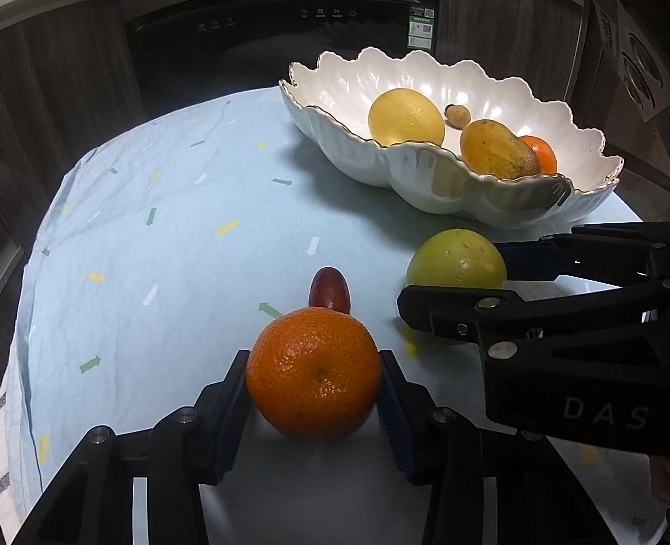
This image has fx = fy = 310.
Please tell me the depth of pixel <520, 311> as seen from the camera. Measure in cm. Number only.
7.2
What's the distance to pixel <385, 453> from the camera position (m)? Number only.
0.101
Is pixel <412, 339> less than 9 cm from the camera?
No.
